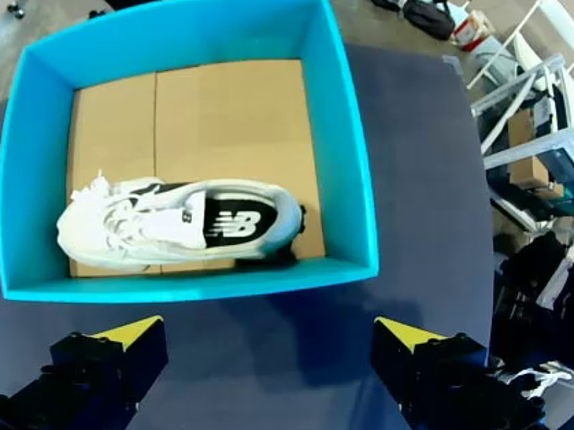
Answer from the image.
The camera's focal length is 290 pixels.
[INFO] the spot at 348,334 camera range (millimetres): 365
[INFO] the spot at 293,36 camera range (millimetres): 325
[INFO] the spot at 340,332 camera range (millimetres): 364
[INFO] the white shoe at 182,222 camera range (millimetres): 246
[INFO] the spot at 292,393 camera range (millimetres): 347
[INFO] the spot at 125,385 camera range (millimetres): 67
